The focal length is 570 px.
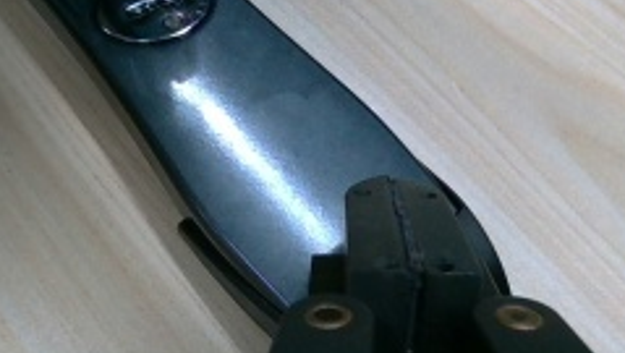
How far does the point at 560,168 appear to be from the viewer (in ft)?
0.482

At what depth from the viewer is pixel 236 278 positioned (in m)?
0.103

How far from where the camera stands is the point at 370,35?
0.161 meters

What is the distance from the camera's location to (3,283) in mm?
123

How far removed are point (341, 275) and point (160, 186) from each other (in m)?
0.062

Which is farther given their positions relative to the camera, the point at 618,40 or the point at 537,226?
the point at 618,40

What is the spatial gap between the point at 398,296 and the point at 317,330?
1.5 cm

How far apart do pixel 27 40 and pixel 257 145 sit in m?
0.075

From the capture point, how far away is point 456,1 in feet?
0.558

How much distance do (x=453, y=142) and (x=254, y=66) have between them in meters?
0.054

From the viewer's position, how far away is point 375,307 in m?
0.078

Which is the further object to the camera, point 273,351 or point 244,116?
point 244,116

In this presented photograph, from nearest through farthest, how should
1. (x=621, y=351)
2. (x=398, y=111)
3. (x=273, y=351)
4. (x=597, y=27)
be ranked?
(x=273, y=351) → (x=621, y=351) → (x=398, y=111) → (x=597, y=27)

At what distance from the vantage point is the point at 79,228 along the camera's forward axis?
0.129m

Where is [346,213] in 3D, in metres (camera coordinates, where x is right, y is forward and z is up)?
(0.006, 0.092, -0.006)

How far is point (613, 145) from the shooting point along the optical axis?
152 millimetres

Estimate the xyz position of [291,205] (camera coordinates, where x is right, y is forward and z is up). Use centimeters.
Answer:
(-0.4, 10.2, -0.5)

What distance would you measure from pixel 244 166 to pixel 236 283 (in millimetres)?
25

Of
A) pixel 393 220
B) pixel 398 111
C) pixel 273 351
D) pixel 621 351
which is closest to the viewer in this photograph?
pixel 273 351

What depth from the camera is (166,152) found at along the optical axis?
0.421ft

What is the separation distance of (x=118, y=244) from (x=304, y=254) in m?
0.053

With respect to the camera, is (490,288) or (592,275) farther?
(592,275)

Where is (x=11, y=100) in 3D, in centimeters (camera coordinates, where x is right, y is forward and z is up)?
(-7.3, 14.2, 1.8)
